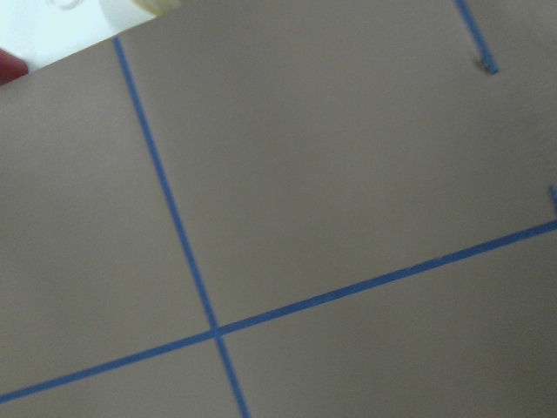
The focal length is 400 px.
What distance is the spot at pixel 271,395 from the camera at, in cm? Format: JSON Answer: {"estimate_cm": 45.3}
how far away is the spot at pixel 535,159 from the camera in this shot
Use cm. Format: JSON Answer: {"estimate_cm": 41.9}
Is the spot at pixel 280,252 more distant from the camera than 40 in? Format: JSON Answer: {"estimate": false}
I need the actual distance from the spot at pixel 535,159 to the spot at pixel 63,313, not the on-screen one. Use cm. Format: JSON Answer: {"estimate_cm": 56.7}
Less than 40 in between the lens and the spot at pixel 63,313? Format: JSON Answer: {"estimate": true}
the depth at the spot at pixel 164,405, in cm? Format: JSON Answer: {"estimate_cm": 47.1}
